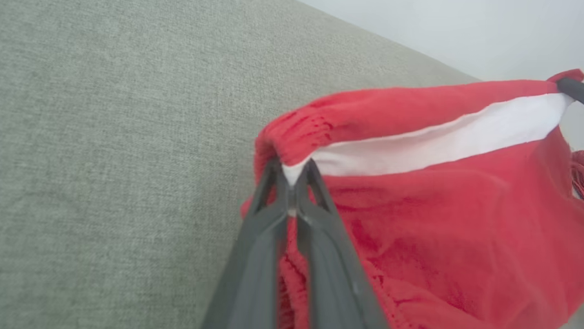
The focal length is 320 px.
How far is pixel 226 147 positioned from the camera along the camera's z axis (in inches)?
6.27

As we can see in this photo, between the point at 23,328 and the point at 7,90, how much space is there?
94mm

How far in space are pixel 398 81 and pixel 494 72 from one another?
1.742ft

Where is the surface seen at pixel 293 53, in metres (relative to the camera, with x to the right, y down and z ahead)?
(0.002, -0.087, 0.242)

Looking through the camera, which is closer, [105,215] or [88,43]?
[105,215]

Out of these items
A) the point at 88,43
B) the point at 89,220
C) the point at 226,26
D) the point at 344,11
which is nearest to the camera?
the point at 89,220

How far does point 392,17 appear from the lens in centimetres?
54.2

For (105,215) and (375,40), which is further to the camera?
(375,40)

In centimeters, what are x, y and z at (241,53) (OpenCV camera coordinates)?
(-3.4, -7.6, 20.9)

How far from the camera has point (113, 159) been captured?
0.128 metres

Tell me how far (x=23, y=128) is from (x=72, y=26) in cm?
6.9

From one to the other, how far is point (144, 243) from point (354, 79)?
0.692ft

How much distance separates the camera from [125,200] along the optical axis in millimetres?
122

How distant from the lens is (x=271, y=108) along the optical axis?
19.2cm

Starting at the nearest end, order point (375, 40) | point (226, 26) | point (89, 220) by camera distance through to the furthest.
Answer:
point (89, 220) → point (226, 26) → point (375, 40)

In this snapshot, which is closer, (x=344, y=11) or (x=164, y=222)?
(x=164, y=222)

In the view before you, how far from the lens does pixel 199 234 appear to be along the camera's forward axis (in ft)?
0.428

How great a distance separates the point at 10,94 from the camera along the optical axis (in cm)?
11.9

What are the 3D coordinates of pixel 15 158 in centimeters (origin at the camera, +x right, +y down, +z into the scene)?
(-10.4, -0.2, 10.9)

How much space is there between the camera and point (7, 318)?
3.51 inches

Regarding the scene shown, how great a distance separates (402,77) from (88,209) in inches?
11.79

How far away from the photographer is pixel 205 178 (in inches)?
5.68
